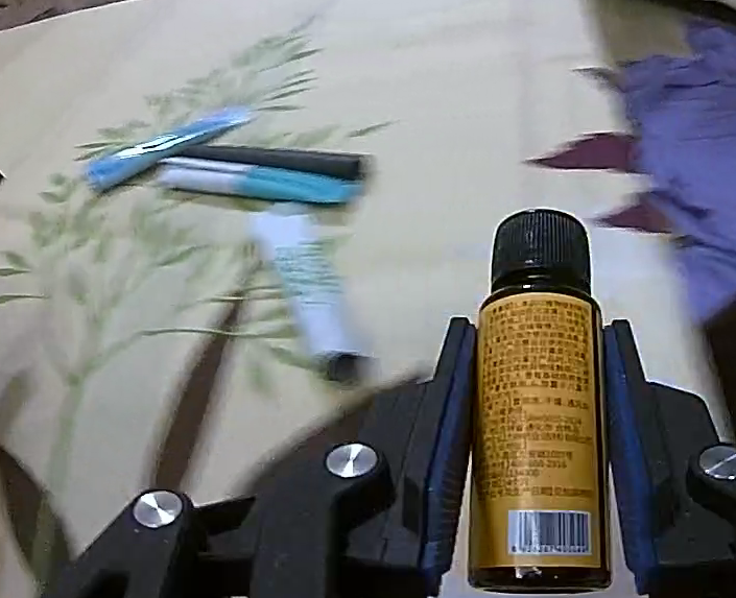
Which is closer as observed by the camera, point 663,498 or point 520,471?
point 663,498

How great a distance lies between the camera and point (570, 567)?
0.088m

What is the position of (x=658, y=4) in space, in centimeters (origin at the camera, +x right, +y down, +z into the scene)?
(81.4, -84.5, 157.3)

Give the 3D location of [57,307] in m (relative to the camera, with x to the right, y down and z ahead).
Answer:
(-0.134, 0.009, 0.254)

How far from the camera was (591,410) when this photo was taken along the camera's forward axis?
0.099 m

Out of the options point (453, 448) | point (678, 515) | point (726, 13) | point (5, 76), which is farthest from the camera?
point (726, 13)

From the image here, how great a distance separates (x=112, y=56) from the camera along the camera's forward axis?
0.416 meters

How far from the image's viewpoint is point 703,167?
3.622 ft

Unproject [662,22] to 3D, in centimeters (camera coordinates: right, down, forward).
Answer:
(78.5, -75.1, 150.2)

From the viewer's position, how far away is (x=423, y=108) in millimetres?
297

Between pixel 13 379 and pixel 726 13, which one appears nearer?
pixel 13 379

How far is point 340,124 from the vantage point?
0.987 ft

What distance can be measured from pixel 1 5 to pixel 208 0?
2.637ft

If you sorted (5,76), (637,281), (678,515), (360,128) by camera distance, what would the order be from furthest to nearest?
(5,76)
(360,128)
(637,281)
(678,515)

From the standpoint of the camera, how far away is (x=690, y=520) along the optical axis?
2.74 inches

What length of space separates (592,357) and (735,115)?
4.513ft

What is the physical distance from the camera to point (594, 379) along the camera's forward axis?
103 millimetres

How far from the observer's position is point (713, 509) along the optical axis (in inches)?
2.75

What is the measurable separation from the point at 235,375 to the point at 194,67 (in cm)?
24.0

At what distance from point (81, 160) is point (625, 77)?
1348mm

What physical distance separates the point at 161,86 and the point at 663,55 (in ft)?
4.640

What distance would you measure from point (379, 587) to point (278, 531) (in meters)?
0.014

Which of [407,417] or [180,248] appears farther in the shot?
[180,248]
